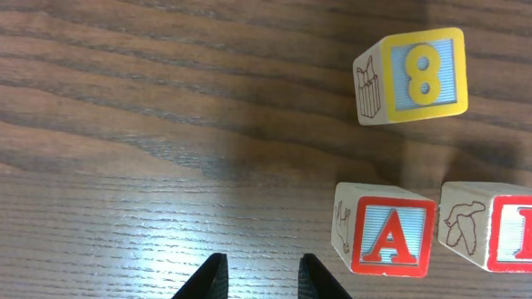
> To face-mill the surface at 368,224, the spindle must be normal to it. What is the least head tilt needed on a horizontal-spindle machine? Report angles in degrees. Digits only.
88
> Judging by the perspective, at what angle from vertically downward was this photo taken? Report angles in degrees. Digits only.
4
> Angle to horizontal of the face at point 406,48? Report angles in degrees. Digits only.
1
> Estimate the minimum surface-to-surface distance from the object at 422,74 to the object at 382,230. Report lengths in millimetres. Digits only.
24
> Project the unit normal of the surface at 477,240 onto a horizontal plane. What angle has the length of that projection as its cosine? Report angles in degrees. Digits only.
1
